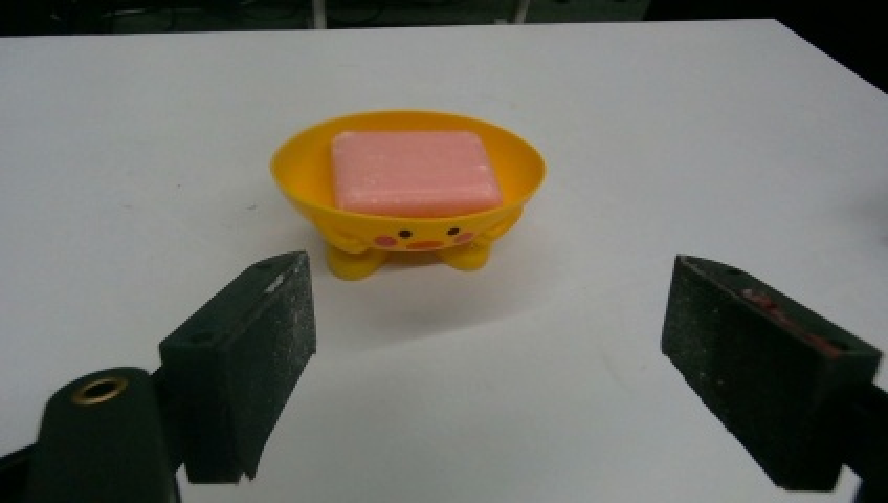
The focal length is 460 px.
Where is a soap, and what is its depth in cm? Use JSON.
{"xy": [409, 172], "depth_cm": 20.7}
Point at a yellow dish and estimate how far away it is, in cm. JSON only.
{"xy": [361, 235], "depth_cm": 19.6}
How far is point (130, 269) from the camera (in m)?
0.218
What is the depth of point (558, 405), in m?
0.208
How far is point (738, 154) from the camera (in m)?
0.359
